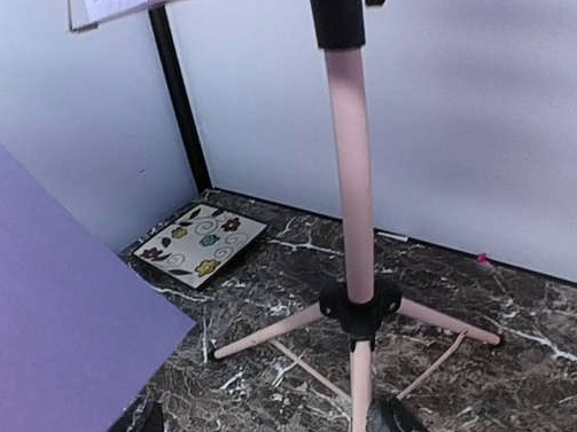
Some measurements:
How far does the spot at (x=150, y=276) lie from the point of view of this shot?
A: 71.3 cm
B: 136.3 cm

A: 71.3 cm

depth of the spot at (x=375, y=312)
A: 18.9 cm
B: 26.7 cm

B: 26.7 cm

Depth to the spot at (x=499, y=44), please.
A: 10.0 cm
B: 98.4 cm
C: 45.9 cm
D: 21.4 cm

C: 45.9 cm

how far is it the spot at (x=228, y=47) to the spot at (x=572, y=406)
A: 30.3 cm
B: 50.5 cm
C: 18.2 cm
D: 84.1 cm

D: 84.1 cm

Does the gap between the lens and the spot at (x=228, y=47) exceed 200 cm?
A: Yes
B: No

B: No

